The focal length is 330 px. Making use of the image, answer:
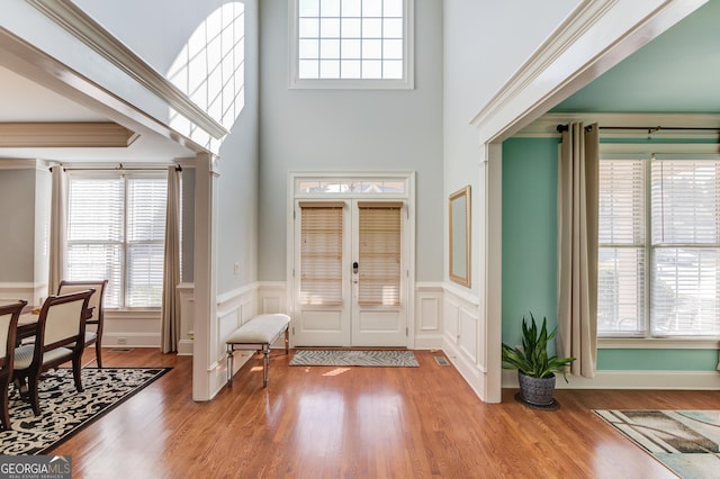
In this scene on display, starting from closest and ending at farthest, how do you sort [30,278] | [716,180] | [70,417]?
1. [70,417]
2. [716,180]
3. [30,278]

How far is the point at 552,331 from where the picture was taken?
3373 mm

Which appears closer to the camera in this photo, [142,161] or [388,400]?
[388,400]

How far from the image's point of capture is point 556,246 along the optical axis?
3406mm

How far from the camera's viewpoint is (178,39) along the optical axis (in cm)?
260

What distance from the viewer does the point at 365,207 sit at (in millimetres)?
4633

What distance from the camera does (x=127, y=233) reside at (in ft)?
15.3

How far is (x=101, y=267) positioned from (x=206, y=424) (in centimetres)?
328

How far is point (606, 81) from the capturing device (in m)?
2.70

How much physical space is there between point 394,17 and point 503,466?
17.7ft

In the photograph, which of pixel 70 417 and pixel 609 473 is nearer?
pixel 609 473

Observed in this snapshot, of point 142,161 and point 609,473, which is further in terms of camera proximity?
point 142,161

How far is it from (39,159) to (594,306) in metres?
6.87

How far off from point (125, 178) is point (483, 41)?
4793 mm

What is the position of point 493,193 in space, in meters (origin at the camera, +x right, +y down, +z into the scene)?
(1.22, -0.42, 3.05)

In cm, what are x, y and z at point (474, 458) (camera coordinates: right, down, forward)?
(78, 149, 227)

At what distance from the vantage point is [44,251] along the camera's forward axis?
459 cm

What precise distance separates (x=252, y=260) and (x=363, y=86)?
2.85 meters

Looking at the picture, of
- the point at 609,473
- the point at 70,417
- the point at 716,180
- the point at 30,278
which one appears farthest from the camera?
the point at 30,278

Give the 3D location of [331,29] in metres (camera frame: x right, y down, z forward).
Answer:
(-0.42, -3.04, 4.85)

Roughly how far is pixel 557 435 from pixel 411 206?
2963 mm

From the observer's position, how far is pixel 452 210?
13.6 ft

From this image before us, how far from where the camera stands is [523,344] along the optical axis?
3.21 metres
